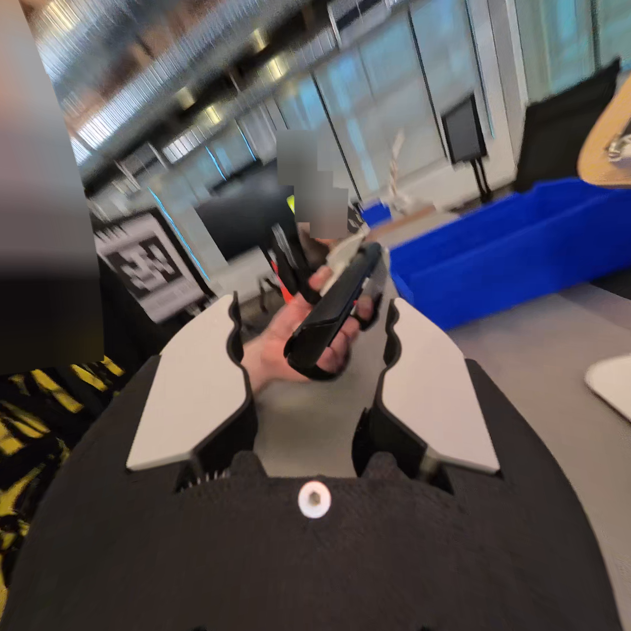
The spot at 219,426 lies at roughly 0.07 metres from the camera.
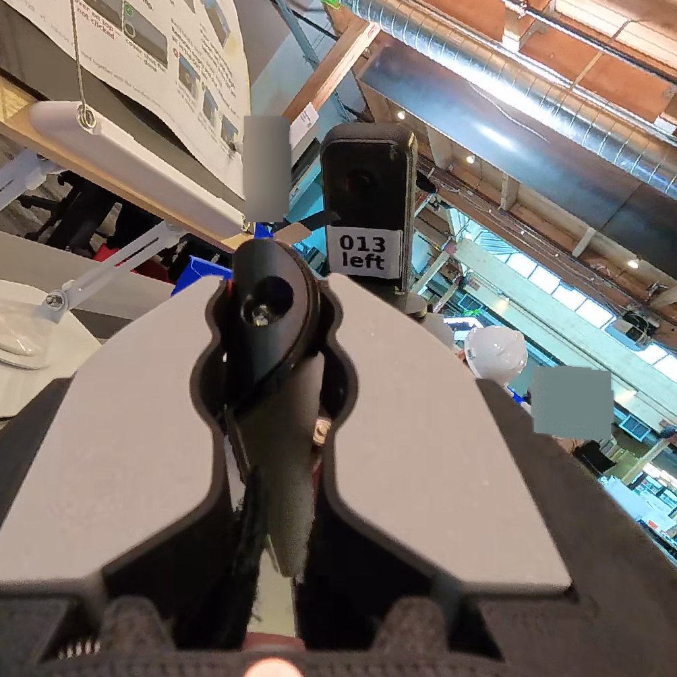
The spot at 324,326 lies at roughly 0.12 metres from the camera.
